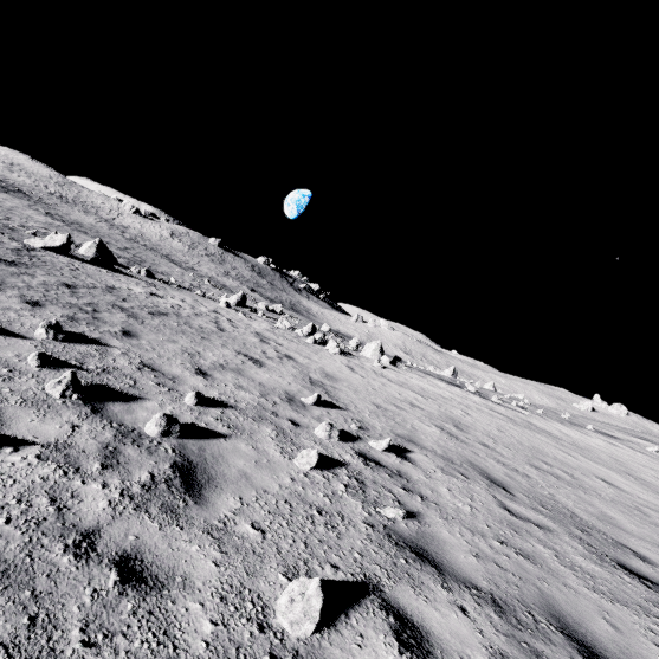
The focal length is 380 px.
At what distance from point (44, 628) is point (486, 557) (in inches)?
165

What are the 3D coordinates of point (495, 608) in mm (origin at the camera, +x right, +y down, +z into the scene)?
(1524, 2586, 3374)

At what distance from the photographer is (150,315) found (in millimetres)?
11832

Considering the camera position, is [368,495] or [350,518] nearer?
[350,518]

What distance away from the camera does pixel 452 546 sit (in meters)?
4.22

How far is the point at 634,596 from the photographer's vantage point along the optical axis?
4.63 metres

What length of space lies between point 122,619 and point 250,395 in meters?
5.05

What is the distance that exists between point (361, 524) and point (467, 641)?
1.39 metres

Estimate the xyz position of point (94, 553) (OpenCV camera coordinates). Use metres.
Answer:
(-1.57, 1.50, 2.42)

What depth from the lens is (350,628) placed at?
2.57 m

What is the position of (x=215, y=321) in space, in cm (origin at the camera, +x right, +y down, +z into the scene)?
(-476, -28, 1578)

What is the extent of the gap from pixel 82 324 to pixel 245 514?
6476 mm

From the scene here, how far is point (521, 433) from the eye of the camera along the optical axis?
1297cm

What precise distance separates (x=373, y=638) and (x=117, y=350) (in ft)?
20.8

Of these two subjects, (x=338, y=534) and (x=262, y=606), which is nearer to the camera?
(x=262, y=606)

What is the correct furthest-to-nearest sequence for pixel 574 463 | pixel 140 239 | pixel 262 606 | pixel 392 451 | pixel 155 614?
pixel 140 239 → pixel 574 463 → pixel 392 451 → pixel 262 606 → pixel 155 614

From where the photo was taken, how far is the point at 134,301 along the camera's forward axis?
44.3 feet

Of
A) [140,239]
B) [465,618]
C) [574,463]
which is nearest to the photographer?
[465,618]

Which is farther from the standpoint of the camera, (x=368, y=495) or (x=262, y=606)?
(x=368, y=495)

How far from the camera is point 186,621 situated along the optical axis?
2175mm

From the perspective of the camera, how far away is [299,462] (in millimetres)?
4865

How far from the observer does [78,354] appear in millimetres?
6007

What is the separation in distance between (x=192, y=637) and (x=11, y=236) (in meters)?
23.3
